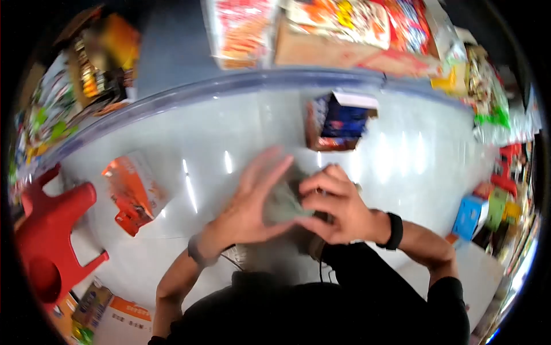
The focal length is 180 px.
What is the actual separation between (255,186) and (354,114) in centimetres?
28.5

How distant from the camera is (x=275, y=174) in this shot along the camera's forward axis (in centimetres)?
22.7

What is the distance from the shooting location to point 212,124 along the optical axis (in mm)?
417

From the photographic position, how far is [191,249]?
0.860 feet

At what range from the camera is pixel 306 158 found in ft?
1.613

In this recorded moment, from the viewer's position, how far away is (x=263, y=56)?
0.729 ft

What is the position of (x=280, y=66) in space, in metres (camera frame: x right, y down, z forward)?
(0.005, -0.184, 0.265)

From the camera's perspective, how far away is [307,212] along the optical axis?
225 millimetres

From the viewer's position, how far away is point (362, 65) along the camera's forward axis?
25.9 centimetres

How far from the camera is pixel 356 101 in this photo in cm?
30.1

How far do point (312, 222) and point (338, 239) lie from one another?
4.3cm

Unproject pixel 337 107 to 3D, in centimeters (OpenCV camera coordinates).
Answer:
(12.7, -13.9, 34.4)

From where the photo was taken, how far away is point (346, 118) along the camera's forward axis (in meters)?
0.365

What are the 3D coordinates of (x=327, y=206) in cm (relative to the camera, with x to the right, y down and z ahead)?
(6.0, 4.1, 20.6)
